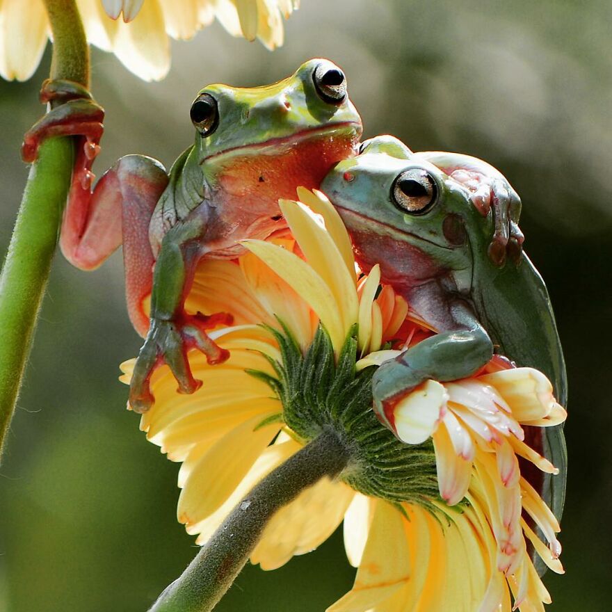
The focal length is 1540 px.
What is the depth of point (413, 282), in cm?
22.3
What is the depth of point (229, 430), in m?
0.252
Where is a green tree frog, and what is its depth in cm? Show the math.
Position in the image: (452, 272)
Endpoints: (377, 139), (560, 512)
Apparent span = sqrt((560 - 377)**2 + (512 - 139)**2) = 415 px
Physical span ~ 6.0 cm
Depth = focal length * physical span / apparent span = 1540 * 6.0 / 415 = 22.3 cm
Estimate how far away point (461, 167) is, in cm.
23.6
